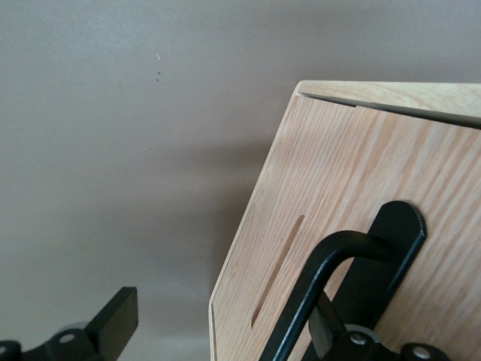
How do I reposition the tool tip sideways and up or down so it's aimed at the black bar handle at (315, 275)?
right: 4.3 centimetres, up: 2.0 centimetres
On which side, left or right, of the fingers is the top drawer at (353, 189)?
right
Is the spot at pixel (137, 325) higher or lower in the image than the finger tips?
lower
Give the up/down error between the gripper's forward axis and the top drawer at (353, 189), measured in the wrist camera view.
up: 4.8 centimetres
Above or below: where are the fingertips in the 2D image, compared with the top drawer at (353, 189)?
below
